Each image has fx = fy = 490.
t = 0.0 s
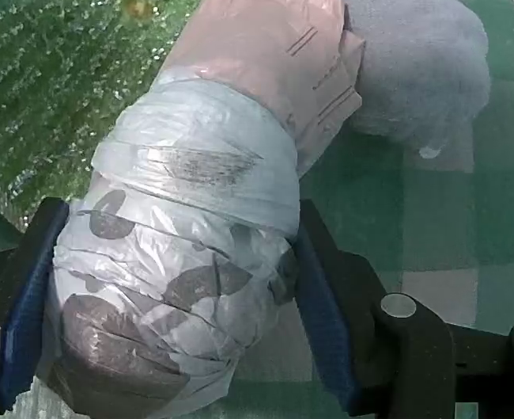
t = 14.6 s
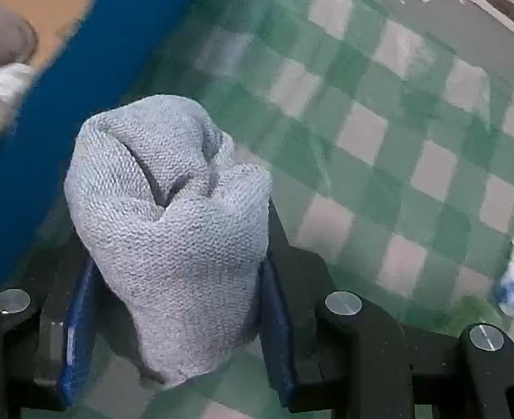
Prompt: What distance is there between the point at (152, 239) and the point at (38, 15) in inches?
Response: 11.7 inches.

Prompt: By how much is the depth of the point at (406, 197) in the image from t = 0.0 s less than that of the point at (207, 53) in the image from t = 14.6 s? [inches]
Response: 5.4 inches.

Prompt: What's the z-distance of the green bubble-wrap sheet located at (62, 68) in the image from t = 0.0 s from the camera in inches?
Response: 5.4 inches.

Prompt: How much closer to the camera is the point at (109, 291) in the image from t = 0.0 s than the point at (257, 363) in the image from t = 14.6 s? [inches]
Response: 7.5 inches.

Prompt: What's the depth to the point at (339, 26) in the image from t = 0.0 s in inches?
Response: 4.7 inches.

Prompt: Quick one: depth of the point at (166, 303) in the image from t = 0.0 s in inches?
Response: 3.5 inches.

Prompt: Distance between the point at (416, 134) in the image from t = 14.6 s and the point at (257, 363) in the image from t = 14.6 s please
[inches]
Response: 7.1 inches.

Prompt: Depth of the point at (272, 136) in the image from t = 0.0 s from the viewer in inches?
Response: 4.0 inches.

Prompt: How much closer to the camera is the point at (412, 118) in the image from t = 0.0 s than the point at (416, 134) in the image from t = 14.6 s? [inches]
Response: 7.3 inches.

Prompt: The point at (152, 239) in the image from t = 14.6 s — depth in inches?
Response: 3.2 inches.

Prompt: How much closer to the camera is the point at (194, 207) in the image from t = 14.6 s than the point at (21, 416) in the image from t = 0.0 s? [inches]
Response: 1.9 inches.

